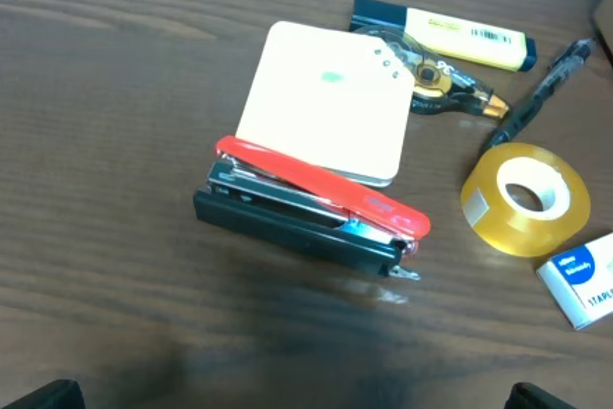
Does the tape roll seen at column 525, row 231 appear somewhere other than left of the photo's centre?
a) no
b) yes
b

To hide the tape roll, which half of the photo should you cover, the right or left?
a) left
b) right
b

